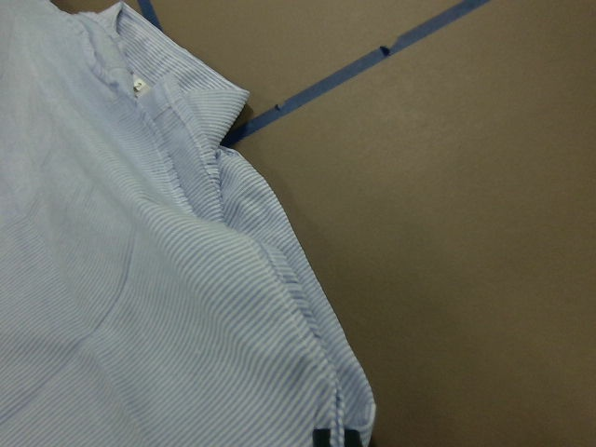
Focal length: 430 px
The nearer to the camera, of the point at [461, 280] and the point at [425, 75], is the point at [461, 280].
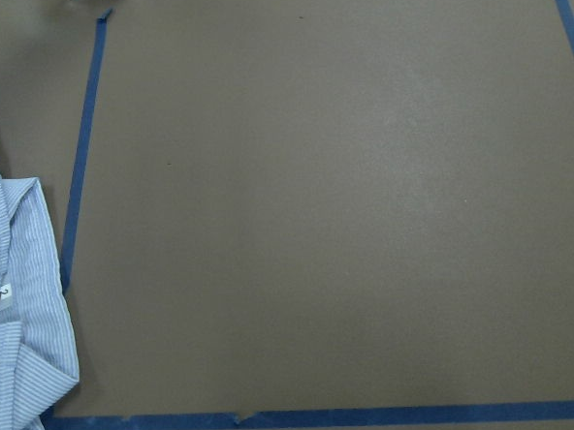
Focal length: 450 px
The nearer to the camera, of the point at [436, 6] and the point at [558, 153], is the point at [558, 153].
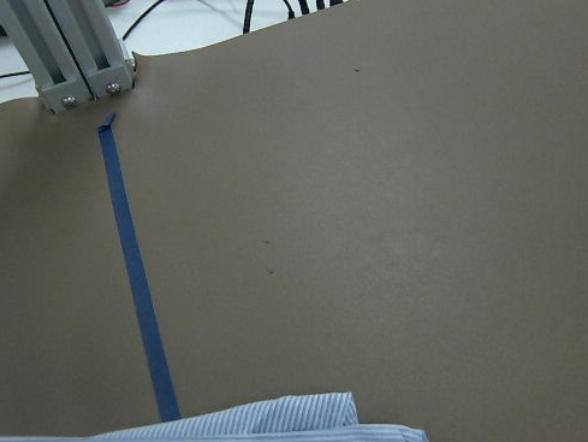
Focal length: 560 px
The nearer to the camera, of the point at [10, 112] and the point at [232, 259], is the point at [232, 259].
